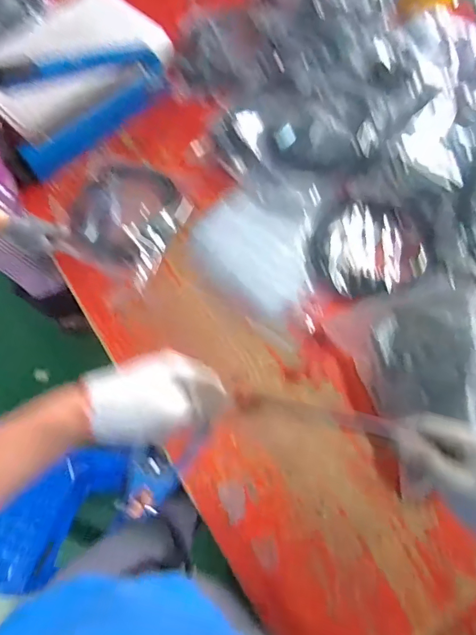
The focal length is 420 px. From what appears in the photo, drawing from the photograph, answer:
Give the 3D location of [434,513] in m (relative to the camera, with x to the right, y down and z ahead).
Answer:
(0.316, 0.315, 0.679)

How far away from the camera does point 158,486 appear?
19.86 inches

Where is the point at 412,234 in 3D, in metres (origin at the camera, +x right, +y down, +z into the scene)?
(0.335, -0.159, 0.812)

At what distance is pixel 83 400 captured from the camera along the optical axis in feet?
1.273

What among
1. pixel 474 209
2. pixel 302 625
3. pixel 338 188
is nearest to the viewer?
pixel 302 625

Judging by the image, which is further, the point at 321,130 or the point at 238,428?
the point at 321,130

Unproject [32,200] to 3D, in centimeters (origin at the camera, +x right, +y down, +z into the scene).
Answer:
(-46.0, -26.2, 94.4)

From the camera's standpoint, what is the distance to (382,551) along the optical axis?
0.678m

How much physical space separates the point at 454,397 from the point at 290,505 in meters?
0.321

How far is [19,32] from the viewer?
1.004 meters

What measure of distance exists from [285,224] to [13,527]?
2.837 ft

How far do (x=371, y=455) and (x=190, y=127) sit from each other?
31.33 inches

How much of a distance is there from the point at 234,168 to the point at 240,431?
54.4cm

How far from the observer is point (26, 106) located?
86.8cm

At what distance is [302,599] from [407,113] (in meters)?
0.876

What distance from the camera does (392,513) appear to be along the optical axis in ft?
2.275

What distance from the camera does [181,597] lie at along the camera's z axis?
51.0 centimetres

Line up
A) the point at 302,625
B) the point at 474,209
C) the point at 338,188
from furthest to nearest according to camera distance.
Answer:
the point at 338,188 > the point at 474,209 > the point at 302,625

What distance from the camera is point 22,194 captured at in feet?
3.042

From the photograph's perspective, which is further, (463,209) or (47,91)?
(47,91)

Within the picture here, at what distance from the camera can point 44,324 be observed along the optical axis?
5.354 ft

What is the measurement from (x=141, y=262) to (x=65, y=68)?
436 millimetres

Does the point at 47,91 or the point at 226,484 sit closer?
the point at 226,484
